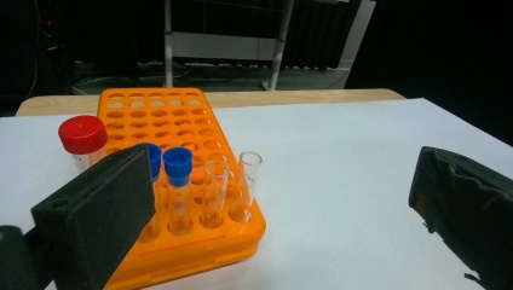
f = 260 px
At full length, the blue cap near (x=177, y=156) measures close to 2.2 centimeters.
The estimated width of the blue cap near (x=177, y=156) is 1.4 centimeters.
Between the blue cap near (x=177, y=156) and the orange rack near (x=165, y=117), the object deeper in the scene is the orange rack.
